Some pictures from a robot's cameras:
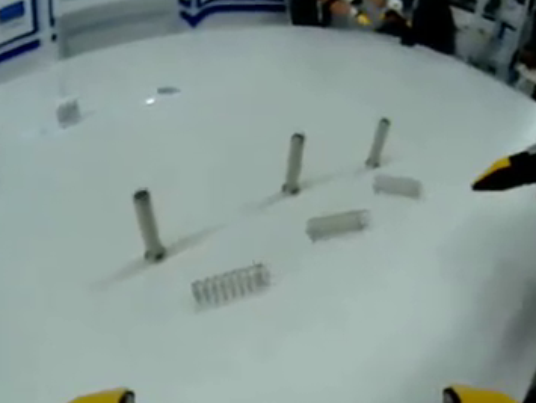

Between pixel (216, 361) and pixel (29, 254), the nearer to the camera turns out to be pixel (216, 361).
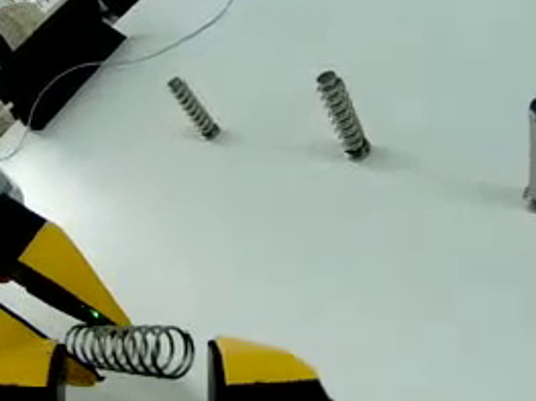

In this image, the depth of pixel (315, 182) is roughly 266 millimetres.
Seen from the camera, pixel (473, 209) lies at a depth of 202 millimetres.
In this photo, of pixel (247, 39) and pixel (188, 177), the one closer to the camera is pixel (188, 177).
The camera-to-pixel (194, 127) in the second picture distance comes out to 374 millimetres.
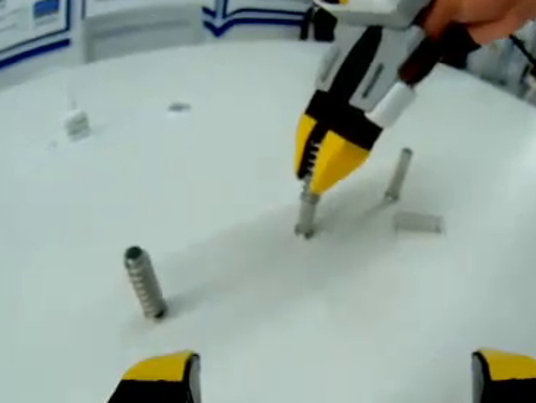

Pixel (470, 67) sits 1838 millimetres from the camera.
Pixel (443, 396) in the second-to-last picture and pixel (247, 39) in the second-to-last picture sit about 389 millimetres from each other.
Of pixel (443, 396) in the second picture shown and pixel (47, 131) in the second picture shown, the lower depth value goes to pixel (443, 396) in the second picture shown.
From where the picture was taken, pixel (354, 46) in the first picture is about 1022 millimetres away.
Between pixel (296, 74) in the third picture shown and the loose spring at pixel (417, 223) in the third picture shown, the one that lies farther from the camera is pixel (296, 74) in the third picture shown.
